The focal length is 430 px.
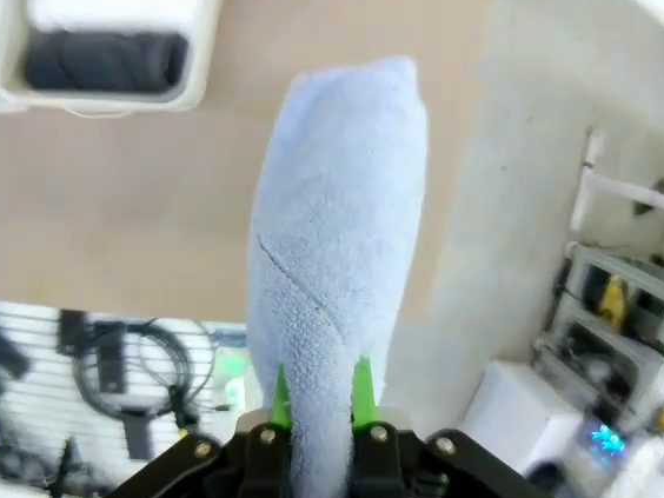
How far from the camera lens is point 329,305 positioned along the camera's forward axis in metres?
0.128

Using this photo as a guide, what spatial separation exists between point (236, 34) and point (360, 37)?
0.154 m

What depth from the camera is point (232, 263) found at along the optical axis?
1.857 ft

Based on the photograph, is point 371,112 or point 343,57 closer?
point 371,112

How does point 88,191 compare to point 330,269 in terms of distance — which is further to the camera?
point 88,191

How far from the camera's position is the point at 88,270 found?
54.5 centimetres

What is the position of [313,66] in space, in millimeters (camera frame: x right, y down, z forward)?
(-22, -226, 500)

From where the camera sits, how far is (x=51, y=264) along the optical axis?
535 mm

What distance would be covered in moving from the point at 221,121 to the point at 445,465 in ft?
1.617

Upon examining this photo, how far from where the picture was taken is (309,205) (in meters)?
0.138

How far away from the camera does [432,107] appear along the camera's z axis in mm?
528

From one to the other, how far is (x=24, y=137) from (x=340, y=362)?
1.924 ft

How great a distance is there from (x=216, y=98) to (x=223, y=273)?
232 mm

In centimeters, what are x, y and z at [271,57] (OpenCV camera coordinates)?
(-7.3, -23.7, 49.0)

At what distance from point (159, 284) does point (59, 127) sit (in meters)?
0.260

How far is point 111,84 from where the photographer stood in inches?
16.32

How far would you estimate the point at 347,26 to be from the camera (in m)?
0.488

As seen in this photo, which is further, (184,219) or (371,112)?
(184,219)

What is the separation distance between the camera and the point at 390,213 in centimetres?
14.1

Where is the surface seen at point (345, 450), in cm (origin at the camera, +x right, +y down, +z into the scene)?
(0.4, 5.4, 10.7)

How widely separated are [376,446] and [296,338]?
0.137 ft
